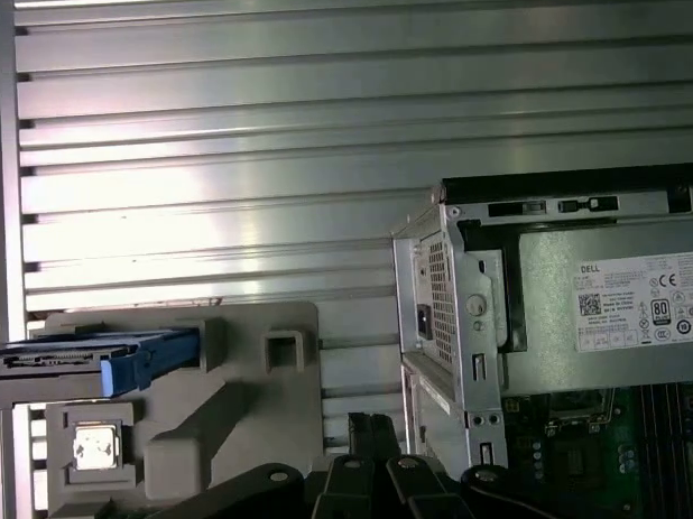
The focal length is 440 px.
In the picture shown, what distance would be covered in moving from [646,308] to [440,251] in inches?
4.28

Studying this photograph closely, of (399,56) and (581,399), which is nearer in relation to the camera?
(581,399)

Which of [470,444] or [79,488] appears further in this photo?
[79,488]

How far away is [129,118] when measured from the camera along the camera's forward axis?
367 millimetres

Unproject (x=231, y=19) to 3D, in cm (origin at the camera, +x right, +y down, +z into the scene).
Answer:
(-9.7, -20.3, 37.4)

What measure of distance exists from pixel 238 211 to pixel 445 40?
22.8 centimetres

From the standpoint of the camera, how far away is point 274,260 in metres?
0.36

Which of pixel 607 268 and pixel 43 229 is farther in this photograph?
pixel 43 229

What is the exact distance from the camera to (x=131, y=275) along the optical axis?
0.36m

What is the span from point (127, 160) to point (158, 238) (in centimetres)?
7.0

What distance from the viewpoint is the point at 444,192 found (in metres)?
0.20

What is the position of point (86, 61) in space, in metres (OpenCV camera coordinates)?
(-0.218, -0.166, 0.368)

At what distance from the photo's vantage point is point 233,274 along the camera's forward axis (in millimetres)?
362

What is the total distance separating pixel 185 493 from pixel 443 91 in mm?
345

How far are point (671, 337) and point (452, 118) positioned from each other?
0.24 m

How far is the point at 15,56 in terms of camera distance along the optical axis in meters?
0.36

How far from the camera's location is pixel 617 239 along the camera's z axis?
210 millimetres

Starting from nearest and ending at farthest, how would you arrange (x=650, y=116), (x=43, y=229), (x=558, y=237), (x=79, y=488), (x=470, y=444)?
(x=470, y=444)
(x=558, y=237)
(x=79, y=488)
(x=43, y=229)
(x=650, y=116)

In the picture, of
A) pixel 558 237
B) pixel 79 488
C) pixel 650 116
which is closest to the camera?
pixel 558 237

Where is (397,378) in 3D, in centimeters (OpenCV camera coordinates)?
(4.2, 9.7, 36.0)

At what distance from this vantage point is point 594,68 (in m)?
0.38

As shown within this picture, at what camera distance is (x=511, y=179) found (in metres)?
0.20
